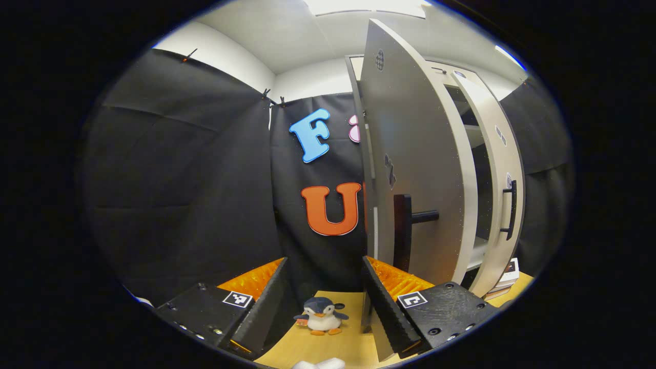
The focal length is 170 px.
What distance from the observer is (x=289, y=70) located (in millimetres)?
1507

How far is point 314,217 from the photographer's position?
0.972 meters

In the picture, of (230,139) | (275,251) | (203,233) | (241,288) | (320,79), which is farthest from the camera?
(320,79)

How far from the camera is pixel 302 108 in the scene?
39.88 inches

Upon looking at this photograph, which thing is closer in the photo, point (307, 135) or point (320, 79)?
point (307, 135)

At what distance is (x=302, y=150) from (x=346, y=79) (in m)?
1.093

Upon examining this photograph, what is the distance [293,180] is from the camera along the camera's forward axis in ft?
3.256

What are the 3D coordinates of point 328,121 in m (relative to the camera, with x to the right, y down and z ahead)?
(0.010, -0.474, 0.969)

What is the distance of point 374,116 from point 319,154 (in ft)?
2.330

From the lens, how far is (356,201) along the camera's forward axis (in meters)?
0.925

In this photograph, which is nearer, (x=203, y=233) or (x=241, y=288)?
(x=241, y=288)

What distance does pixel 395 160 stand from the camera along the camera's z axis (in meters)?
0.211

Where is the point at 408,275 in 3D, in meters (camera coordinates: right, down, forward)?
(0.058, 0.072, 0.090)

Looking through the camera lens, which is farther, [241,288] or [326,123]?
[326,123]

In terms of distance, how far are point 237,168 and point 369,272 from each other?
769 mm

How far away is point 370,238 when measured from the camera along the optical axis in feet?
1.065

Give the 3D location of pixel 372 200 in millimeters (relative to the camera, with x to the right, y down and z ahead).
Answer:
(95, 33, 331)

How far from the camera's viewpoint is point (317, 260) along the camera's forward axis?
0.956 metres

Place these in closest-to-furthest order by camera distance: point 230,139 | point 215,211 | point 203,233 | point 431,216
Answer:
point 431,216
point 203,233
point 215,211
point 230,139

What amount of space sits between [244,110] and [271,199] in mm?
608

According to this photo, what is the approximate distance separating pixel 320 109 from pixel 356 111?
0.725 meters

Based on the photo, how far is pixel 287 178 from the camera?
985 millimetres

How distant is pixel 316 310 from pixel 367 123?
678mm
